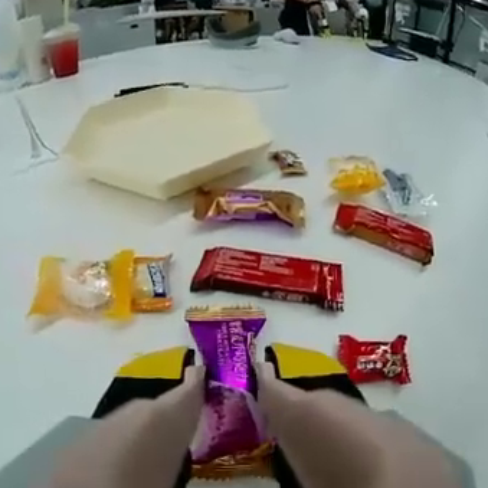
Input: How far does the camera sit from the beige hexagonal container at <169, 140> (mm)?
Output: It's roughly 321 mm from the lens.
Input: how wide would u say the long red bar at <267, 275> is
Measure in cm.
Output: Around 2.8 cm across.
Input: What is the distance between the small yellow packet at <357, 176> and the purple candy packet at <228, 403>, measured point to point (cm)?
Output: Best guess: 21.2 cm.
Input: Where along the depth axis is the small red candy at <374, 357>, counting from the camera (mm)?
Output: The camera is 135 mm from the small red candy at <374, 357>.
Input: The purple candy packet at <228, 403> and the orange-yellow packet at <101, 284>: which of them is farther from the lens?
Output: It would be the orange-yellow packet.
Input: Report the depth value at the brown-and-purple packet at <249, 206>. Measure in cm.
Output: Estimated at 22.1 cm.
